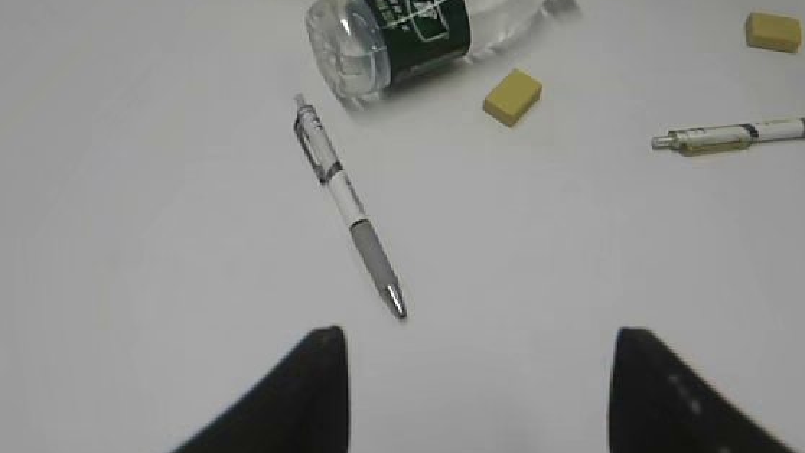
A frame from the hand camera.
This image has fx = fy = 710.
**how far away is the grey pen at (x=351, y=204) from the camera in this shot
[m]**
0.372 m.

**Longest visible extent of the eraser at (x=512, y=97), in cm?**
3.4 cm.

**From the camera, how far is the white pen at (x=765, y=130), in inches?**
16.7 in.

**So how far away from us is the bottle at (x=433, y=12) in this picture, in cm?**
39.5 cm.

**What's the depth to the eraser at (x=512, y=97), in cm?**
41.8 cm.

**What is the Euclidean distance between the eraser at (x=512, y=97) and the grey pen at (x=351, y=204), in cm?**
11.7 cm.

